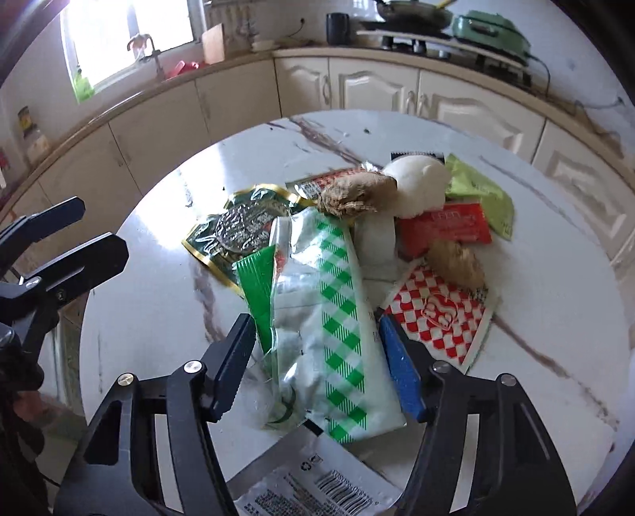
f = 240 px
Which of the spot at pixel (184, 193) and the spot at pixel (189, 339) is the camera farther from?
The spot at pixel (184, 193).

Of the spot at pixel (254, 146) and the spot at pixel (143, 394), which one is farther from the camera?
The spot at pixel (254, 146).

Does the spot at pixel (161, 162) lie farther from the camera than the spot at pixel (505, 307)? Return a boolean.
True

